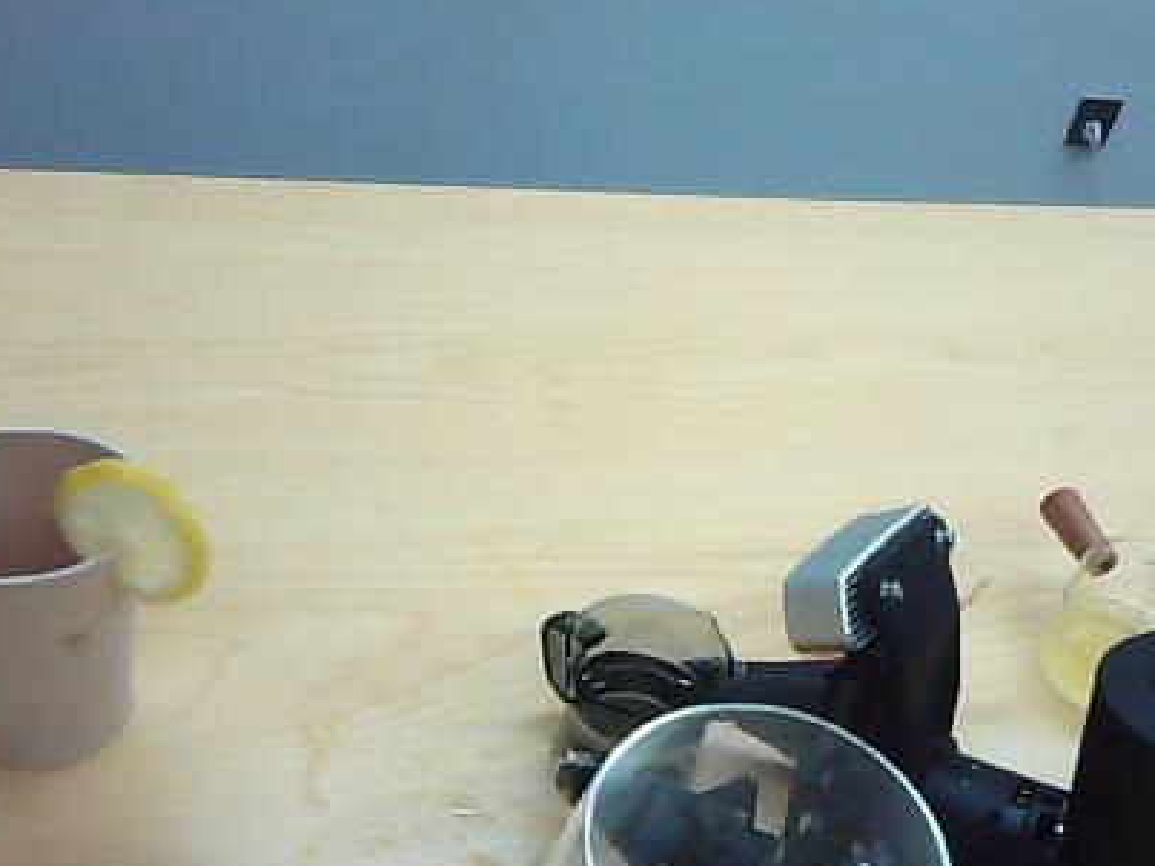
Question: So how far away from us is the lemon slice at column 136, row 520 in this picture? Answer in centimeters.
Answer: 38.0

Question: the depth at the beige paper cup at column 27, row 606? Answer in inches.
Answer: 14.9

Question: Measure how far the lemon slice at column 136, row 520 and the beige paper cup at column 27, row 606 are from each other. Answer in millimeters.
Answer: 39

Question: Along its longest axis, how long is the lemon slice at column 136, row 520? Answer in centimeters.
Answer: 4.8

